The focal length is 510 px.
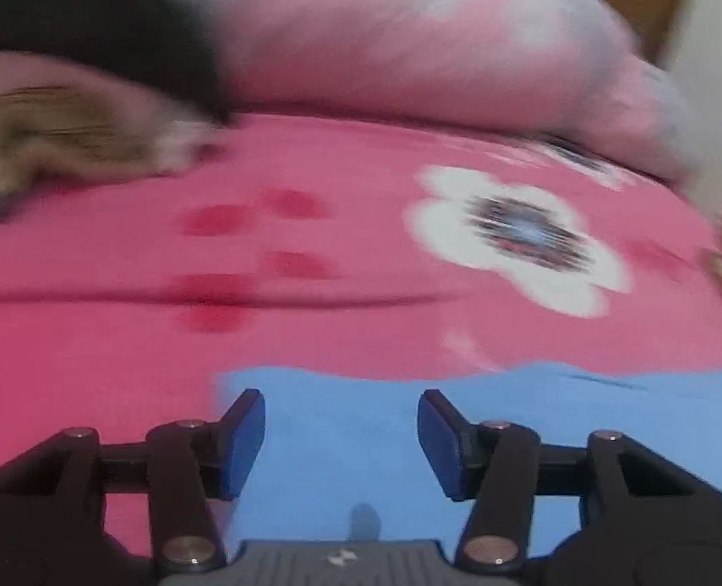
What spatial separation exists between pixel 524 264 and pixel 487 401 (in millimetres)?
201

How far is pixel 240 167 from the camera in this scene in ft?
1.382

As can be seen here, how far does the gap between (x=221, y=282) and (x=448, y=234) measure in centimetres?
21.4

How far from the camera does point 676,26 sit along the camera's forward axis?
1579mm

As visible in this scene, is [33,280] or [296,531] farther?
[33,280]

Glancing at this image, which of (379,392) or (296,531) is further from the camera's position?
(379,392)

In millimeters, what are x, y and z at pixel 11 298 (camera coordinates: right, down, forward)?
(-190, 4, 233)

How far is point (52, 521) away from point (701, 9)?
7.371 ft

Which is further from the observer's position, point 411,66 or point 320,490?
point 411,66

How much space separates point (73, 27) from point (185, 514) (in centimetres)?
34.2

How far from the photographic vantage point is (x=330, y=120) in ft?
1.783

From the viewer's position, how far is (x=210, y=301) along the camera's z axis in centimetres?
28.4

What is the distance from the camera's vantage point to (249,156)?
0.440 metres

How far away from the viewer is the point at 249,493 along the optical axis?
185 millimetres

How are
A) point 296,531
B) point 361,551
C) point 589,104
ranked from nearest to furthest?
1. point 361,551
2. point 296,531
3. point 589,104

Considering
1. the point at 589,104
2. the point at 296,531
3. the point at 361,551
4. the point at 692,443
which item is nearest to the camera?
the point at 361,551

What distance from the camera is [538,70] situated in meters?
0.634

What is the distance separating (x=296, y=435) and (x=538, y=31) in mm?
650

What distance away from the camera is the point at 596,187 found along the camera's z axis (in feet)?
2.229

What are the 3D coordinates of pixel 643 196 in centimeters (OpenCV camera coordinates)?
(47.4, -15.9, 75.1)

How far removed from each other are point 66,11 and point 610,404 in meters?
0.446

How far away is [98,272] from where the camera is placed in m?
0.267

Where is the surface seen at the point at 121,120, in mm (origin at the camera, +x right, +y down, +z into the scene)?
(-185, -134, 349)
